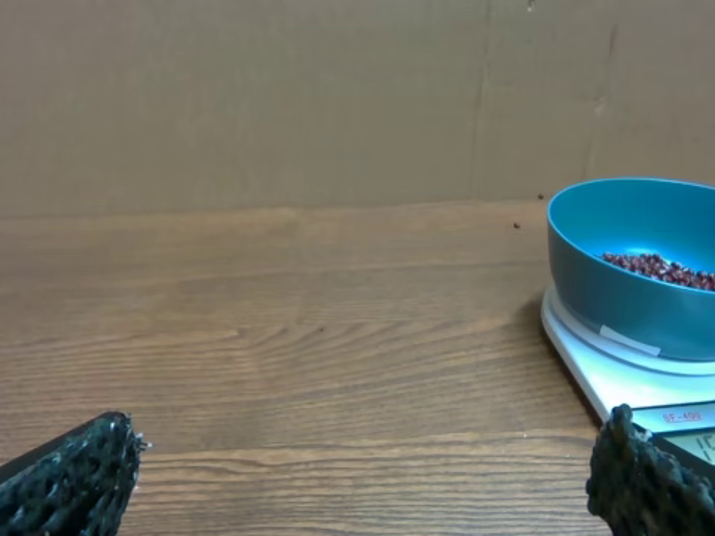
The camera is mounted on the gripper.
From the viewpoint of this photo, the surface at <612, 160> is 598 millimetres away.
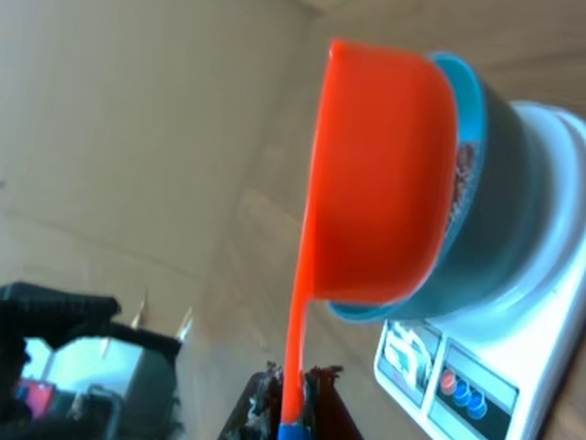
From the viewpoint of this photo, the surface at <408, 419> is 365 millimetres away.
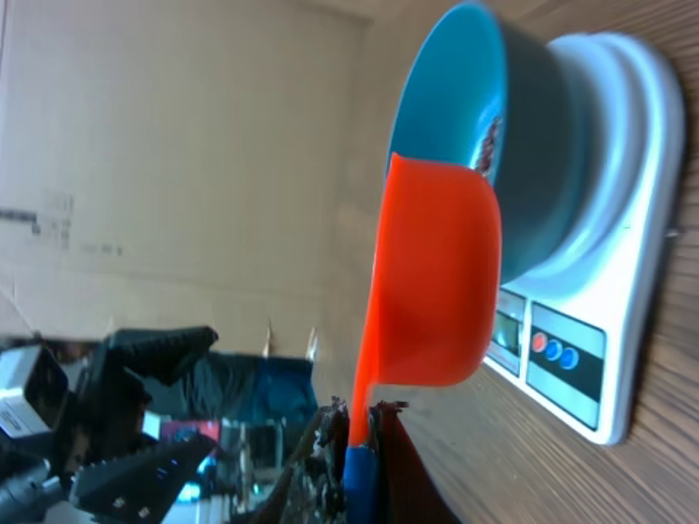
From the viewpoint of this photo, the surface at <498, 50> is 203 millimetres away.
